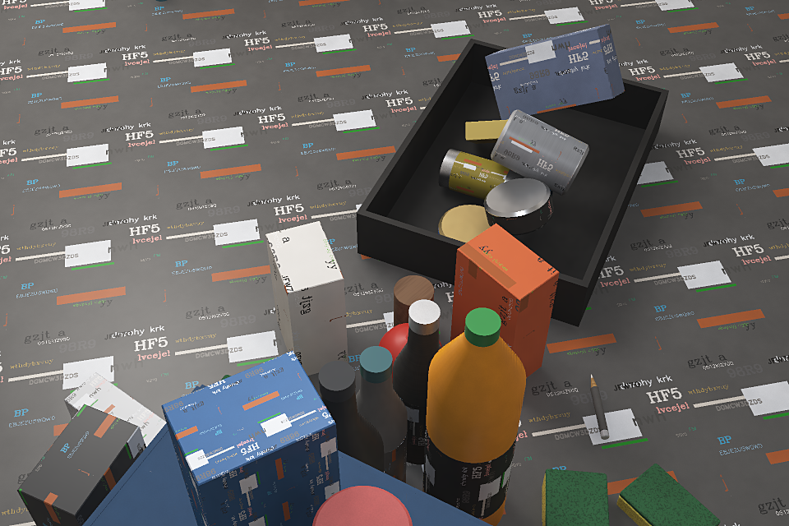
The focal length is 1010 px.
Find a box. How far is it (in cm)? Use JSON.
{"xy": [80, 468], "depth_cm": 90.9}
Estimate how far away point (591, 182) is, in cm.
140.6
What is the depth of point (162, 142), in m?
1.463
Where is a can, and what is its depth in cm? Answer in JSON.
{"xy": [519, 205], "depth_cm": 125.3}
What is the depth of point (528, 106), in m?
1.366
